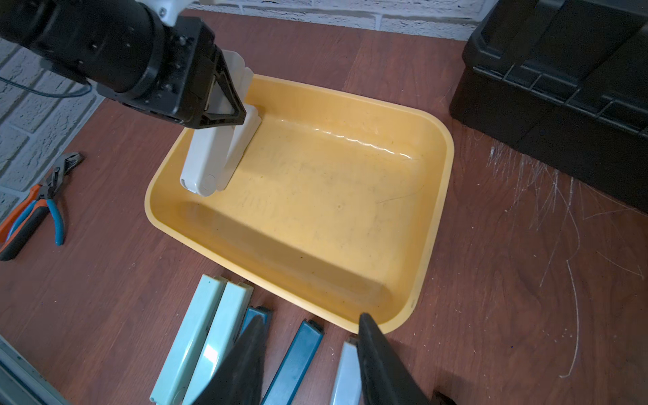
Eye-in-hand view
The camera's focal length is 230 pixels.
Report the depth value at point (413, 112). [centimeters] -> Close to 28.1 centimeters.
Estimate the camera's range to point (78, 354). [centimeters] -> The depth is 30.7 centimeters.
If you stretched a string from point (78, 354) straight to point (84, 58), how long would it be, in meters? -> About 0.373 meters, straight-line.
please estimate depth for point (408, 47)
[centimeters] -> About 42.1 centimeters from the camera.
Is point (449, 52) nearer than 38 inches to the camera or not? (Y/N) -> Y
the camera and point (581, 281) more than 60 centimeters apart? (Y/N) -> N
